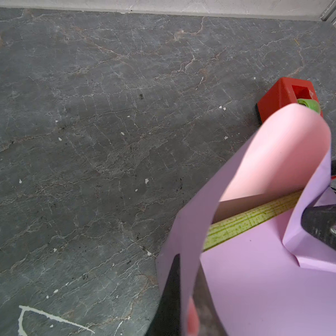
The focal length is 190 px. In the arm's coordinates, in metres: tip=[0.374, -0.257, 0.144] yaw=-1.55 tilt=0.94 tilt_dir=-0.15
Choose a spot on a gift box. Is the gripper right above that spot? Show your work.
Gift box: at (253, 222)
Going straight down, the gripper lands at: (158, 263)
Gap right in the picture: about 0.046 m
Gap up in the picture: about 0.023 m
Picture right, in the arm's axes = (cos(yaw), sin(yaw)) = (cos(-1.55), sin(-1.55)) = (0.021, -1.000)
Picture up, in the arm's axes = (-sin(yaw), cos(yaw)) = (1.000, 0.021)
Move = gap right * picture right + gap up * picture up = 0.046 * (0.021, -1.000) + 0.023 * (1.000, 0.021) = (0.024, -0.046) m
New position = tip + move = (0.374, -0.257) + (0.024, -0.046) = (0.398, -0.303) m
Distance to move = sqrt(0.024^2 + (-0.046)^2) = 0.052 m
Lined up (within 0.02 m)? 0.052 >= 0.02, so no
